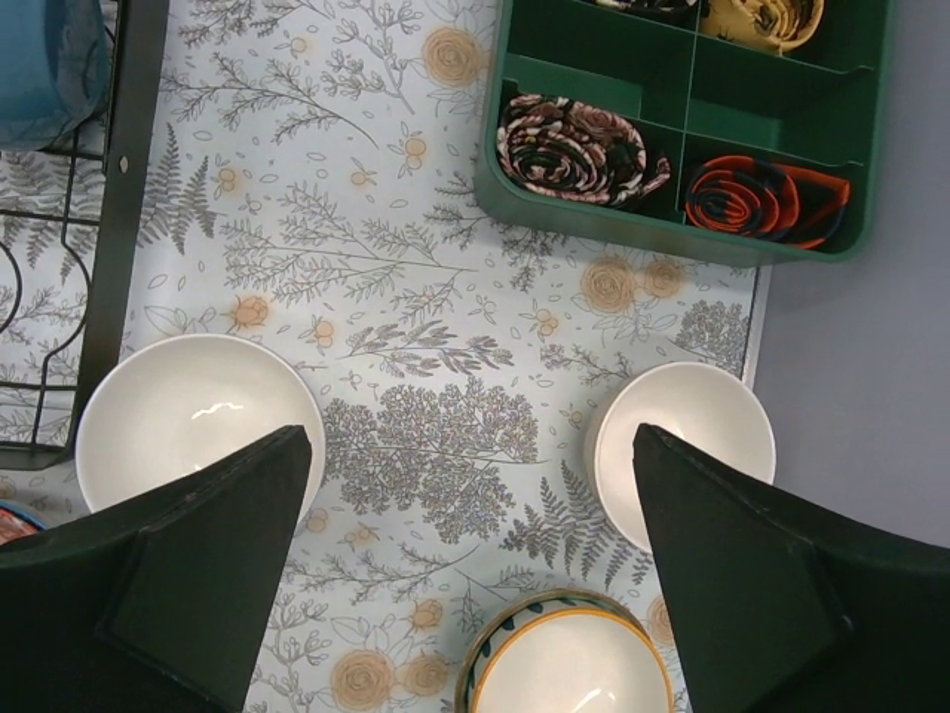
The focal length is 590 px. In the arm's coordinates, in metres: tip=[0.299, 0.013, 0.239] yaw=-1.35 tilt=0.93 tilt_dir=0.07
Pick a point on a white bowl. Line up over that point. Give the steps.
White bowl: pixel (193, 397)
Spot straight below the gripper: (405, 407)
Gap right in the image ≈ -0.125 m
Gap up in the image ≈ 0.006 m
Image right, in the arm's axes = (cos(yaw), sin(yaw)) = (cos(-1.35), sin(-1.35)) = (0.219, -0.976)
Image up, in the arm's axes = (-sin(yaw), cos(yaw)) = (0.976, 0.219)
Move = gap right * image right + gap up * image up = -0.125 * (0.219, -0.976) + 0.006 * (0.976, 0.219) = (-0.022, 0.123) m
Target = tip + move = (0.299, 0.013) + (-0.022, 0.123) = (0.277, 0.136) m
Distance to move = sqrt((-0.022)^2 + 0.123^2) = 0.125 m
Lined up before the move (within 0.02 m)? 0.125 >= 0.02, so no
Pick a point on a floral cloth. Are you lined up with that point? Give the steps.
Floral cloth: pixel (739, 193)
Spot straight below the gripper: (405, 407)
Gap right in the image ≈ 0.209 m
Gap up in the image ≈ 0.138 m
Image right, in the arm's axes = (cos(yaw), sin(yaw)) = (cos(-1.35), sin(-1.35)) = (0.219, -0.976)
Image up, in the arm's axes = (-sin(yaw), cos(yaw)) = (0.976, 0.219)
Move = gap right * image right + gap up * image up = 0.209 * (0.219, -0.976) + 0.138 * (0.976, 0.219) = (0.180, -0.174) m
Target = tip + move = (0.299, 0.013) + (0.180, -0.174) = (0.479, -0.161) m
Distance to move = sqrt(0.180^2 + (-0.174)^2) = 0.250 m
Lined up (within 0.02 m)? 0.250 >= 0.02, so no
